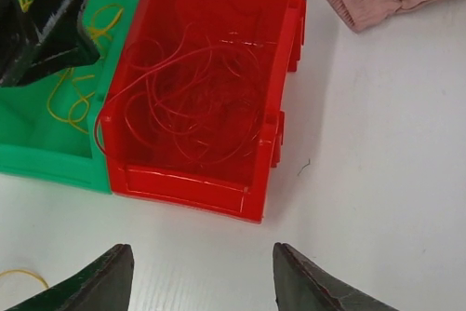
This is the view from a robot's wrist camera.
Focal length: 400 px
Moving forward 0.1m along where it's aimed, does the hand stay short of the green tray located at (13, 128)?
yes
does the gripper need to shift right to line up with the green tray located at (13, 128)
no
